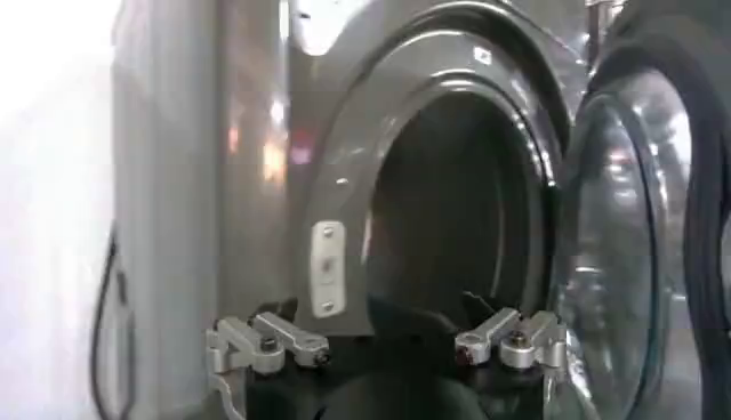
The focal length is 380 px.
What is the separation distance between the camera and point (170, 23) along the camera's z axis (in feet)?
1.174

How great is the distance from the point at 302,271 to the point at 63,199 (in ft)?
2.331

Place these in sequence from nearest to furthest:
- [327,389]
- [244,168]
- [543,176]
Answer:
[327,389], [244,168], [543,176]

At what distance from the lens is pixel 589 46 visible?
0.658 m

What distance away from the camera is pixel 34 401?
732 millimetres

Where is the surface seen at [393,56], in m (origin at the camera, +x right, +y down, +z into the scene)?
(0.026, -0.152, 0.362)

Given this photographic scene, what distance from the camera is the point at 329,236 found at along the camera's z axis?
33.2 cm

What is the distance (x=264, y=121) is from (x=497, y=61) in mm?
352

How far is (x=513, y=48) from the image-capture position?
1.651ft

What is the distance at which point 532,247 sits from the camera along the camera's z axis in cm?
70.2

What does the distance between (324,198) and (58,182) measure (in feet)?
2.348

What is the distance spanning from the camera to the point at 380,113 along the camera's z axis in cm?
36.3

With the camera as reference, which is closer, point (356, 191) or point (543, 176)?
point (356, 191)

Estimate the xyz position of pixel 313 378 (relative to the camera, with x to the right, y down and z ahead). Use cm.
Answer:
(-1.8, 5.7, 13.0)

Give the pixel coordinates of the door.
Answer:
(623, 228)

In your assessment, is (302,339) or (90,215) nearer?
(302,339)

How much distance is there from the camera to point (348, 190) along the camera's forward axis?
1.134ft

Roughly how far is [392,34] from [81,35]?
0.762 meters
